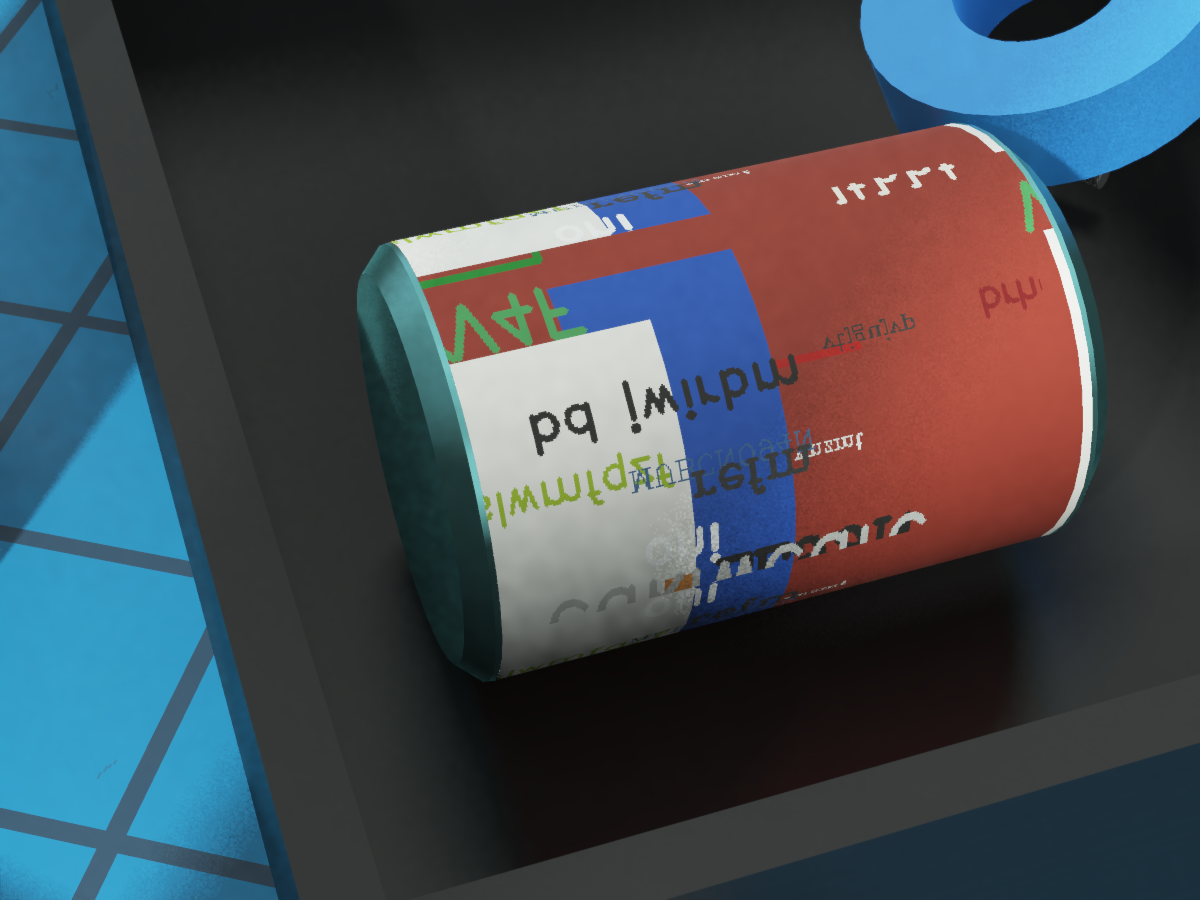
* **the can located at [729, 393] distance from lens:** 0.313 metres
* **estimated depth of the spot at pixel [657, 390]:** 0.311 metres
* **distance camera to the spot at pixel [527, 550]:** 0.309 metres
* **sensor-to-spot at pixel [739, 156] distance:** 0.459 metres
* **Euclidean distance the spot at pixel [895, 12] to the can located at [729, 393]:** 0.103 metres
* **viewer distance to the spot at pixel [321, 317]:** 0.421 metres
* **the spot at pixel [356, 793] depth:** 0.339 metres
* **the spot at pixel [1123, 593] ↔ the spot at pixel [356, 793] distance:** 0.141 metres
